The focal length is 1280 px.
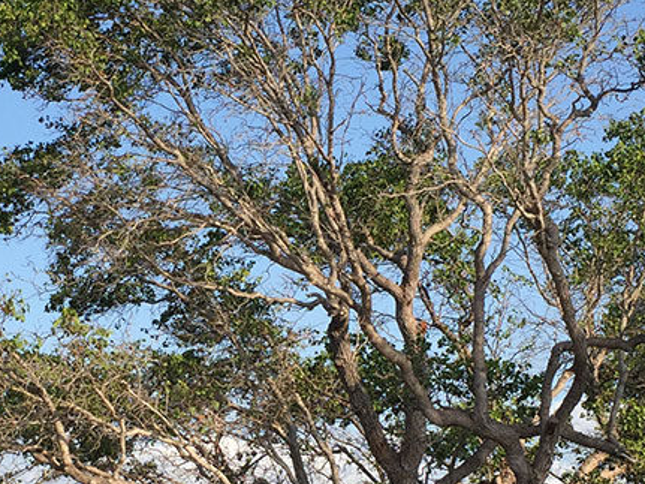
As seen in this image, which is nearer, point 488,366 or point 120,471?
point 120,471

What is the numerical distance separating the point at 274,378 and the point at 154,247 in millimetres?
3284

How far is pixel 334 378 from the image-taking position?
81.4ft

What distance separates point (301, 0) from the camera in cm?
2164

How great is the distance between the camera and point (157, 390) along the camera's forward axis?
22810mm

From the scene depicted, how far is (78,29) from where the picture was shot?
2076 centimetres

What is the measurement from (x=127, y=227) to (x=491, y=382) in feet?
33.9

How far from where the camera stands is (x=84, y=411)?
20.3 m

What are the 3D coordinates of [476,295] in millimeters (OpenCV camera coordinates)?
(2622, 933, 22405)

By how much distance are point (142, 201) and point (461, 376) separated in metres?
9.30

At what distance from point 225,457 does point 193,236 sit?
4.23 meters

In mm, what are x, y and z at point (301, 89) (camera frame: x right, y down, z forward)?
(-384, -2629, 22317)

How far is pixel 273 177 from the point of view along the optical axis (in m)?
23.9

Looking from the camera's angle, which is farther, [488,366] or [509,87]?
[488,366]

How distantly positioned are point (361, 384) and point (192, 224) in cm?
439

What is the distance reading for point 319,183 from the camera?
22.9m

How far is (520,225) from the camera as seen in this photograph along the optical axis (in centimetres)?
2449

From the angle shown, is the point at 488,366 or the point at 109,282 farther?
the point at 488,366

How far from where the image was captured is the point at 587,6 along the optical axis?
21735mm

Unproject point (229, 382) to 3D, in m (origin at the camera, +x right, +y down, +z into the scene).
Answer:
(-1.75, 2.63, 23.93)

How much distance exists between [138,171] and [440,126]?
523cm
